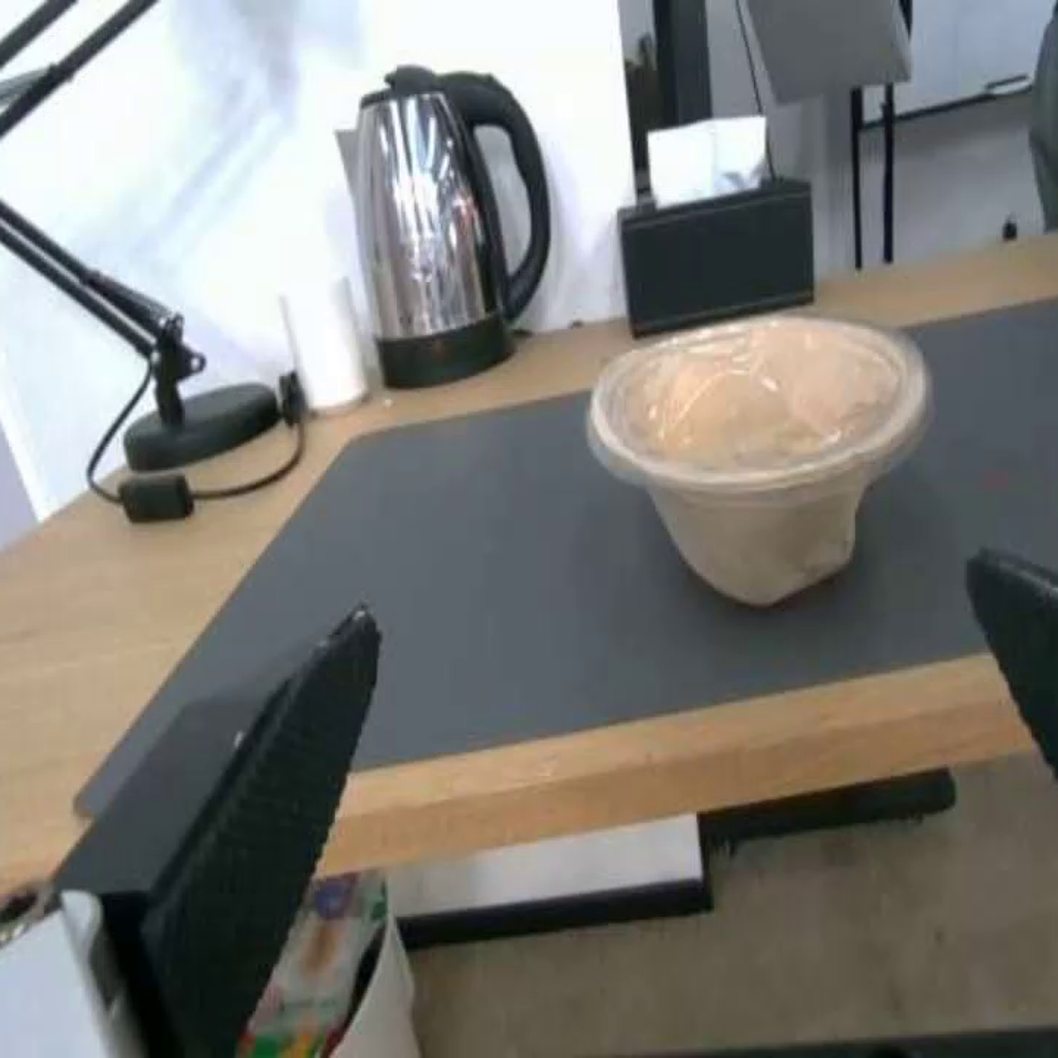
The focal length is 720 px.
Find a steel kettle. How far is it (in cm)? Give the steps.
Position in the image: (444, 288)
Edges: (357, 233), (548, 211)
Apparent size = sqrt((548 - 357)^2 + (233 - 211)^2) = 192 px
True size: about 19.8 cm
Distance from the camera = focal length * true size / apparent size = 720 * 19.8 / 192 = 74.2 cm
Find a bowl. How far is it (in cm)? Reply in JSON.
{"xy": [757, 428], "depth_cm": 38.6}
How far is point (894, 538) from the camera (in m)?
0.322
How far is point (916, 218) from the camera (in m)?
2.807
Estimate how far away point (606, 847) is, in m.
1.142
